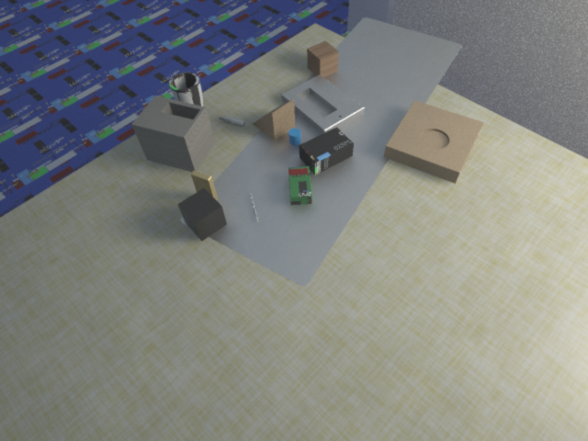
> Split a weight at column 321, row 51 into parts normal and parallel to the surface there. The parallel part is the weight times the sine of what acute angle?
~1 degree
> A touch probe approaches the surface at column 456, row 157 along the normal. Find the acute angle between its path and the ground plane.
~90 degrees
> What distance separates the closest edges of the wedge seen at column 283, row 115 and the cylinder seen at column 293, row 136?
~0.6 inches
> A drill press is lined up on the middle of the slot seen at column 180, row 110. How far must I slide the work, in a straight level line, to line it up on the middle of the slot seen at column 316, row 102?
~9.1 inches
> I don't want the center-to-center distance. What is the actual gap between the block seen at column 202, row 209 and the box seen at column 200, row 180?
~0.3 inches
